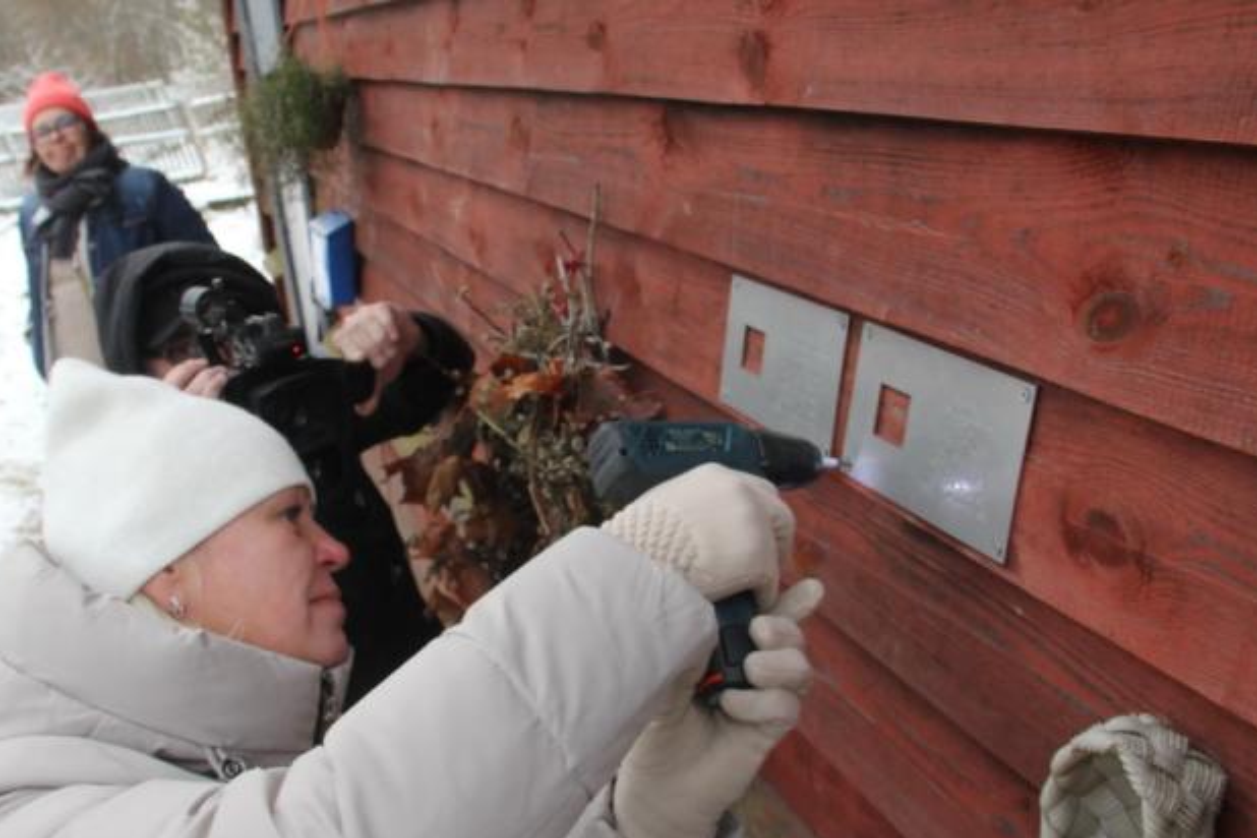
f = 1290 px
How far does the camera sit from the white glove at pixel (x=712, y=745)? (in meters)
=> I'd say 0.817 m.
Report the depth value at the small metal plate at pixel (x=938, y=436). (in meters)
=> 0.858 m, roughly.
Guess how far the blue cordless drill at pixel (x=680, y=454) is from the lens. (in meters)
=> Looks like 0.870 m.
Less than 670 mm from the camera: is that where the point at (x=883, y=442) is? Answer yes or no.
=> No
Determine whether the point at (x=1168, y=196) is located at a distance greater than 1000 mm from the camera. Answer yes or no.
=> No
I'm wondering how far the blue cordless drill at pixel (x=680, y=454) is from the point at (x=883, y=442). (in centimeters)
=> Roughly 15.2 cm in a straight line.
